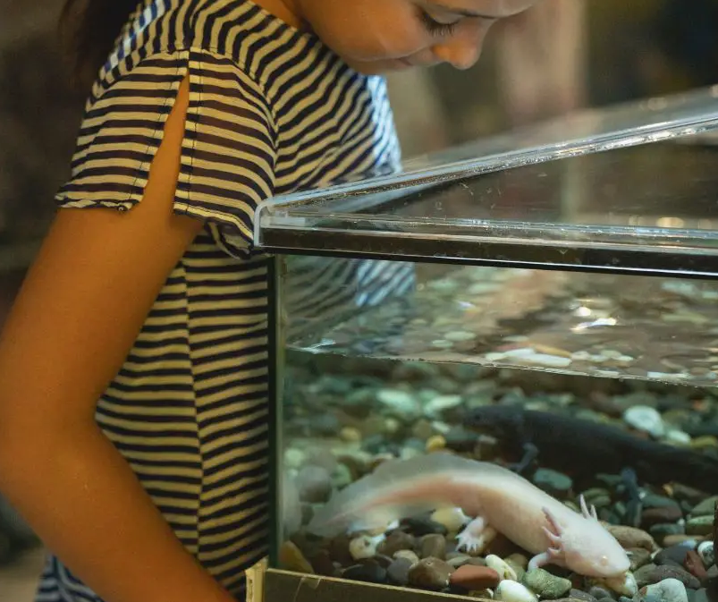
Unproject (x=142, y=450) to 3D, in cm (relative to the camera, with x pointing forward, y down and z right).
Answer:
(74, 12, -18)

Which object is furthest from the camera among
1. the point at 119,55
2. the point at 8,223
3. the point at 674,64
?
the point at 674,64

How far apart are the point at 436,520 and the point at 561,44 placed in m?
1.81

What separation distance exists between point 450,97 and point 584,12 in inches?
14.4

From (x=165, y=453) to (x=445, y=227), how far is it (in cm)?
31

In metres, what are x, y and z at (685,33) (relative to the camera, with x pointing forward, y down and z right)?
(2.16, -0.65, 0.79)

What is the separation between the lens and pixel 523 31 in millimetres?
2210

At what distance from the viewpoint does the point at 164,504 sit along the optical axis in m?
0.74

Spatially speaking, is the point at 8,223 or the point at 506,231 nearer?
the point at 506,231

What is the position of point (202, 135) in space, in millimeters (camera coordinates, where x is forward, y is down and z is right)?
(634, -117, -111)

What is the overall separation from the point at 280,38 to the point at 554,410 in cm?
37

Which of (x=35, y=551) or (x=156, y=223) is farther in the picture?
(x=35, y=551)

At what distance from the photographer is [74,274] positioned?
24.0 inches

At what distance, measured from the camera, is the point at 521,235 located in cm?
56

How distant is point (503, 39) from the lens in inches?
85.8

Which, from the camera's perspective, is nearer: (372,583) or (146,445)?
(372,583)

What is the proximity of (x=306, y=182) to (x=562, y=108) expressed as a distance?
5.29ft

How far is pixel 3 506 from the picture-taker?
62.1 inches

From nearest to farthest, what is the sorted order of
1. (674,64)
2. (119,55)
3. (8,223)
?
1. (119,55)
2. (8,223)
3. (674,64)

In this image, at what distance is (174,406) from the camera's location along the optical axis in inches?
28.1

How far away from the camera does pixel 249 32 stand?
70cm

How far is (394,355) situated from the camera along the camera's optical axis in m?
0.65

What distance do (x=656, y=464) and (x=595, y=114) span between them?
3.61 feet
